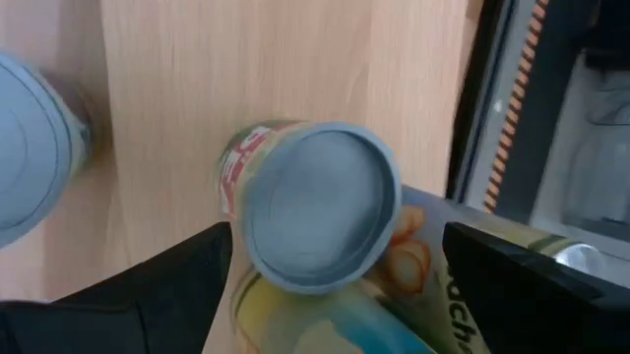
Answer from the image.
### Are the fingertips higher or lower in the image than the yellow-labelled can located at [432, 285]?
higher

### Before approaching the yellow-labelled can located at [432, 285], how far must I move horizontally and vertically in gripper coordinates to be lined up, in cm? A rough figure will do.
4 to the right and 4 down

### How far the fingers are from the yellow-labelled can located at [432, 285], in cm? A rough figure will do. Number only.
6

